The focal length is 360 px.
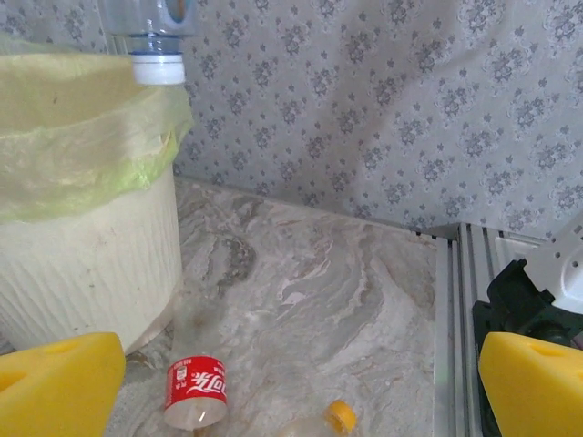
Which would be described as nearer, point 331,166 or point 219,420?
point 219,420

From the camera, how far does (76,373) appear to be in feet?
0.248

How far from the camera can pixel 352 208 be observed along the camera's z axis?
2.530 feet

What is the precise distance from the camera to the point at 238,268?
0.572 m

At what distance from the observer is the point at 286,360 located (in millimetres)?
443

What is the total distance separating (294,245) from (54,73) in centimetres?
41.7

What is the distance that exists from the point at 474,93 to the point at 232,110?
45.1cm

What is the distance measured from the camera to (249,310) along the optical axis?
502mm

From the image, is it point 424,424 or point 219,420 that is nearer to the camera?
point 219,420

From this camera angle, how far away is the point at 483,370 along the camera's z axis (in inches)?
3.65

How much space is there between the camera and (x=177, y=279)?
47.4cm

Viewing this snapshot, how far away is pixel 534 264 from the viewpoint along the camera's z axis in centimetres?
36.7

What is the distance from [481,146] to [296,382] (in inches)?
19.54

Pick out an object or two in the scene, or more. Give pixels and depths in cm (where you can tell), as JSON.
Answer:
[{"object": "red-labelled bottle", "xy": [196, 383], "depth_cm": 34.9}, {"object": "orange-capped bottle", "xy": [339, 418], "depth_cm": 34.8}, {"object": "bagged bin", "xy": [83, 237], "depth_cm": 30.9}, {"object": "held bottle", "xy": [150, 27]}]

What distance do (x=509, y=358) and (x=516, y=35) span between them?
0.602 metres

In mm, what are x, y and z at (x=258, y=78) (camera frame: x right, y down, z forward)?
(-72, -269, 683)

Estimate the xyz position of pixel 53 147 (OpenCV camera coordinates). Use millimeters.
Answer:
(-175, -51, 255)

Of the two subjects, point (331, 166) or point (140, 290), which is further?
point (331, 166)
